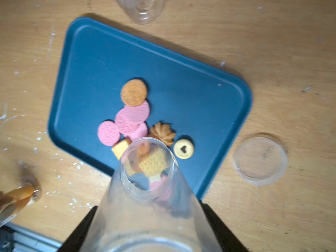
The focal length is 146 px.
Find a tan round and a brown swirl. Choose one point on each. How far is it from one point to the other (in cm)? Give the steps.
Tan round: at (133, 92), depth ≈ 23.5 cm
Brown swirl: at (163, 133), depth ≈ 23.4 cm
Difference across the image ≈ 7.7 cm
Depth difference = 23.5 - 23.4 = 0.1 cm
Total distance = √(difference across the image² + depth difference²) = √(7.7² + 0.1²) = 7.7 cm
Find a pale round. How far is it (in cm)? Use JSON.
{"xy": [183, 148], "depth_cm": 23.4}
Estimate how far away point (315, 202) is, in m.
0.209
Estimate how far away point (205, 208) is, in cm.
8.6
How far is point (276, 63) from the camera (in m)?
0.194
